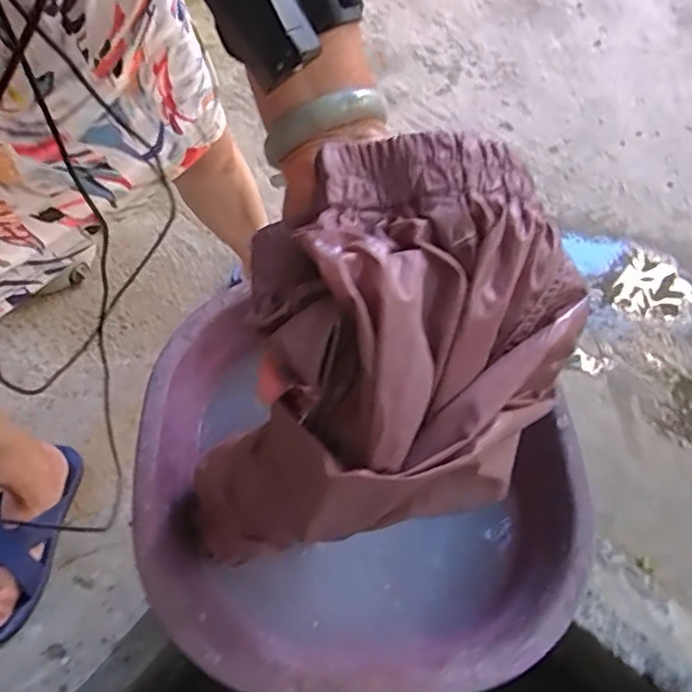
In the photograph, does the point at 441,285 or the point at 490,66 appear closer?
the point at 441,285

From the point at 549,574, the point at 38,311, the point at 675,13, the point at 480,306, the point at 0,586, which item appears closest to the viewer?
the point at 480,306

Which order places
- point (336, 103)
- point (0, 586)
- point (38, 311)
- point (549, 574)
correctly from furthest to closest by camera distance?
1. point (38, 311)
2. point (0, 586)
3. point (549, 574)
4. point (336, 103)

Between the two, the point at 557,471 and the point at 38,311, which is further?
the point at 38,311

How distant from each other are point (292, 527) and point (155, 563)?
4.41 inches

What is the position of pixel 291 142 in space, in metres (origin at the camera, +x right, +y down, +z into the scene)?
(-0.029, -0.106, 0.319)

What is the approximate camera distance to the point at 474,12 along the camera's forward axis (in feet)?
5.87

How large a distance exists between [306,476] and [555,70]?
1.73 metres

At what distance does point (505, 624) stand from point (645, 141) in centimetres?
149.6

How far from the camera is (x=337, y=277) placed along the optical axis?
0.812ft

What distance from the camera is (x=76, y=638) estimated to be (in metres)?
0.77

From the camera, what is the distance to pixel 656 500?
3.432 feet

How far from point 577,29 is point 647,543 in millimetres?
1497

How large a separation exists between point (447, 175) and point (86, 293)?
3.491ft

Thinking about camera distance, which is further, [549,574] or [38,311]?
[38,311]

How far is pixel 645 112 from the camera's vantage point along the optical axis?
160.2 centimetres

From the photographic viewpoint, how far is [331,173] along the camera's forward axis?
0.935 ft

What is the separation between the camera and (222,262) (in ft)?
4.04

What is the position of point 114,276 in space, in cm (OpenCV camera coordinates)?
(-46.6, -13.9, 122.6)

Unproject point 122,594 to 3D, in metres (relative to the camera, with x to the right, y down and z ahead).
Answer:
(-0.300, 0.333, 0.816)

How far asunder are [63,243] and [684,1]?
7.117 ft

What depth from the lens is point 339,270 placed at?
0.813 ft

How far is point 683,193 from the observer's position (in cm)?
144.1
